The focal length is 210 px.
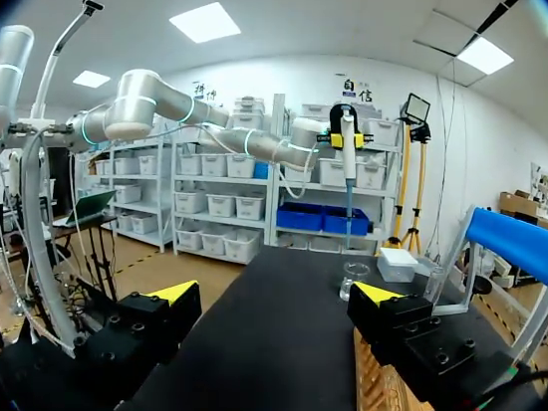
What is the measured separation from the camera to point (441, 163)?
194.0 centimetres

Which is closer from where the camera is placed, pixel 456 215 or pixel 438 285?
pixel 438 285

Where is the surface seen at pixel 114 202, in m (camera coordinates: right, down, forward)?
(-2.460, -0.065, 2.551)

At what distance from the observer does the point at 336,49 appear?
192.9 cm

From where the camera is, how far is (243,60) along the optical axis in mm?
2332

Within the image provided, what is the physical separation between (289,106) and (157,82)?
83.49 inches

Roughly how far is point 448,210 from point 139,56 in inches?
181.36

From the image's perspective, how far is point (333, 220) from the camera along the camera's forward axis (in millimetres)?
1814

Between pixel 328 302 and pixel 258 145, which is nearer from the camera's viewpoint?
pixel 328 302

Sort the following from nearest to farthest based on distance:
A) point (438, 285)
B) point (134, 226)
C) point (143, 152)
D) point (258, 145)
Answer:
point (438, 285)
point (258, 145)
point (134, 226)
point (143, 152)

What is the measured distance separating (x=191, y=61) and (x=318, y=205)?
2.668 metres

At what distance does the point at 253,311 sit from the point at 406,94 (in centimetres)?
277.4

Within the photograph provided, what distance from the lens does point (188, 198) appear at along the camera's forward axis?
7.047 feet

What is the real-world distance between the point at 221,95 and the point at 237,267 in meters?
2.184

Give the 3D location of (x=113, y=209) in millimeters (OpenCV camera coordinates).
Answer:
(-2525, 42, 2592)

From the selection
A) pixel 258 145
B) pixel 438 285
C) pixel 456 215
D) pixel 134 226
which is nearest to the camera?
pixel 438 285

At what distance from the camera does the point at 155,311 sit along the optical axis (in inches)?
2.55

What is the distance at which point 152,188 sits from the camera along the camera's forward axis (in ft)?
9.295

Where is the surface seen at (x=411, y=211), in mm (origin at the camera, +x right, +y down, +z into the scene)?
(1635, 60, 2109)

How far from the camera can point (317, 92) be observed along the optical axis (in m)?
2.205

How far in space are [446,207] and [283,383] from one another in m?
2.817

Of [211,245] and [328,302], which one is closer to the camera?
[328,302]

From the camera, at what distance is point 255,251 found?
2213mm
